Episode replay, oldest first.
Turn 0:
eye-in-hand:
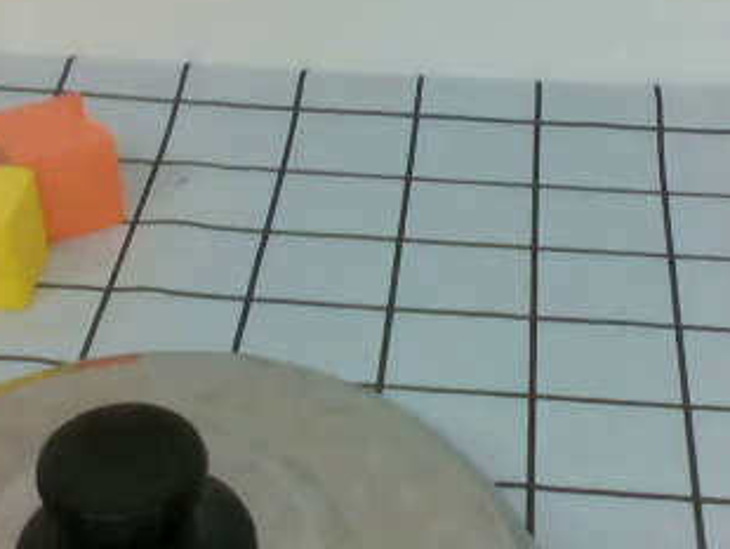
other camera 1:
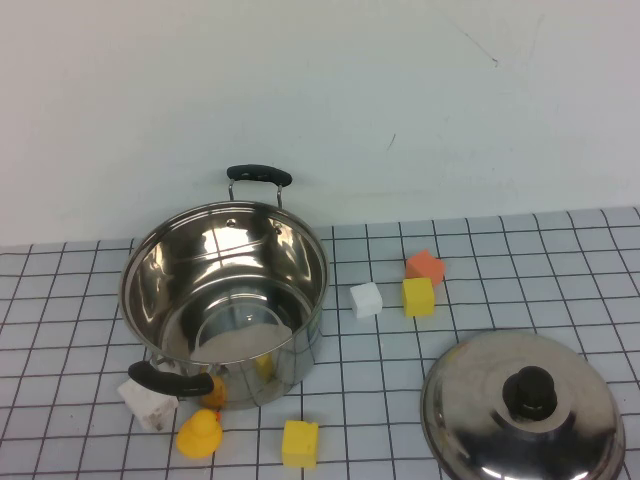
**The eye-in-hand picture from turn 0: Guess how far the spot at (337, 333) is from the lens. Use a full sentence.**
The spot at (337, 333) appears at a camera distance of 478 mm.

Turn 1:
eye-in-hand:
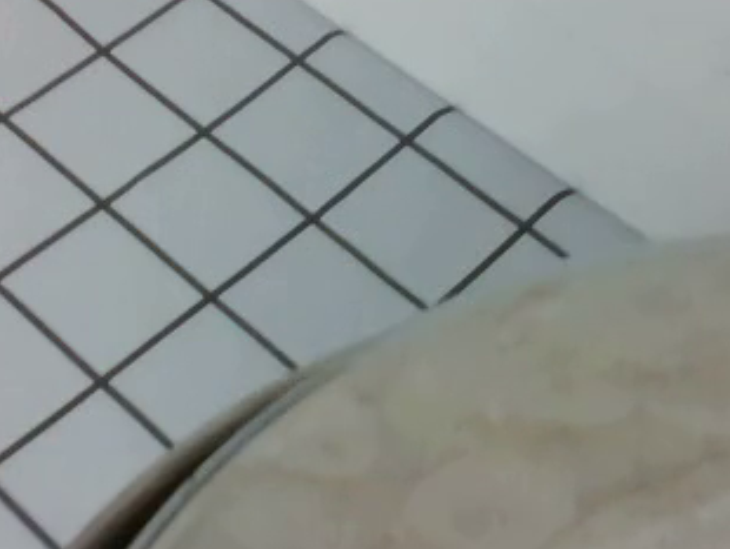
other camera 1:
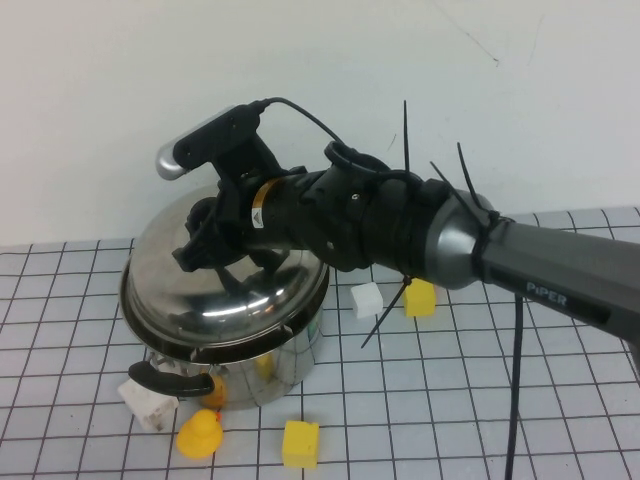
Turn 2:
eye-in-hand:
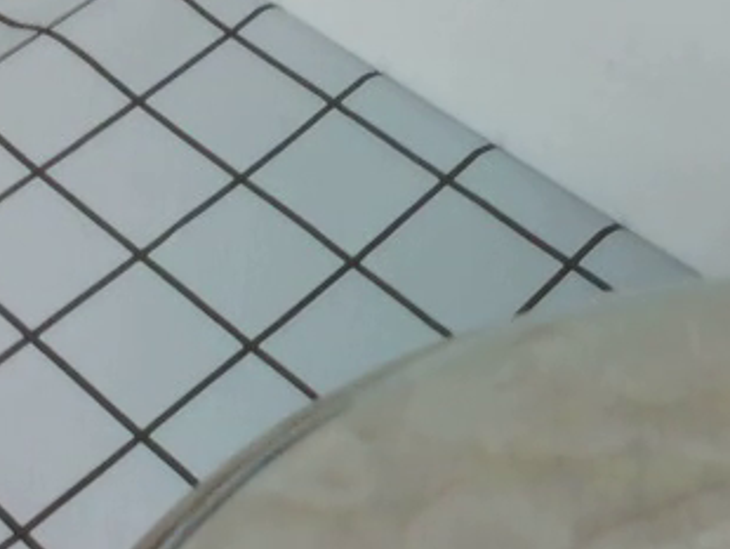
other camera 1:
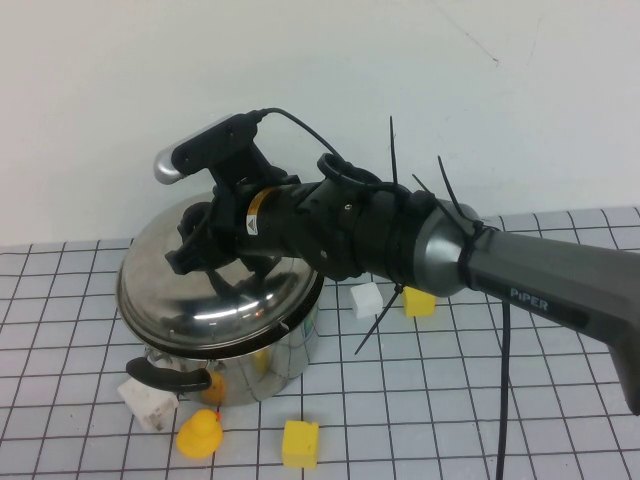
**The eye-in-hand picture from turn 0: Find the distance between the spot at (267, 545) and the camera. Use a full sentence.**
From where the picture was taken, the spot at (267, 545) is about 345 mm away.

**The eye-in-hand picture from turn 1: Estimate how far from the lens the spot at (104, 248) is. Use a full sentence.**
Seen from the camera, the spot at (104, 248) lies at a depth of 445 mm.

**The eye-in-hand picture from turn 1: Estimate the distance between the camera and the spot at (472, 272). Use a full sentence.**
The spot at (472, 272) has a depth from the camera of 440 mm.

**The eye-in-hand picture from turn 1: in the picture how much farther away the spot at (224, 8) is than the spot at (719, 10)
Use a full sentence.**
Behind the spot at (719, 10), at a greater camera distance, sits the spot at (224, 8), by 133 mm.

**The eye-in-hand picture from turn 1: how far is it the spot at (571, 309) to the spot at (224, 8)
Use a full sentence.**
Going straight from the spot at (571, 309) to the spot at (224, 8) covers 316 mm.

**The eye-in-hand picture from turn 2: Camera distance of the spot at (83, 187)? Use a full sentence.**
The estimated depth of the spot at (83, 187) from the camera is 467 mm.

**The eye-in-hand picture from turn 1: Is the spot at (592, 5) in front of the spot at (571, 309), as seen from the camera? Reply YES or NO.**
NO

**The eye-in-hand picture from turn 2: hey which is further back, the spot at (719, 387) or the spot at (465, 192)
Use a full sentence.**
Of the spot at (719, 387) and the spot at (465, 192), the more distant from the viewpoint is the spot at (465, 192).

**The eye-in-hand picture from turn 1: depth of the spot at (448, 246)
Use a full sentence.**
The spot at (448, 246) lies at roughly 446 mm from the camera.

